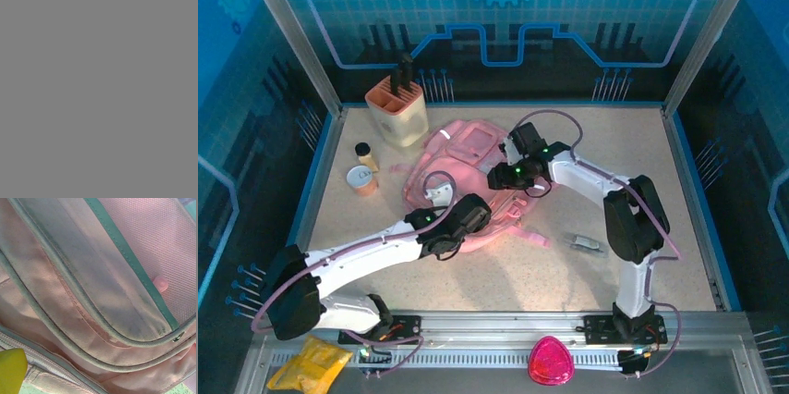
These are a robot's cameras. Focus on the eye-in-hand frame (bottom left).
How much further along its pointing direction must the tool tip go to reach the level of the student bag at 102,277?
Close to 2in.
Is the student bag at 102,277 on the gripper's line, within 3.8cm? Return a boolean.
true
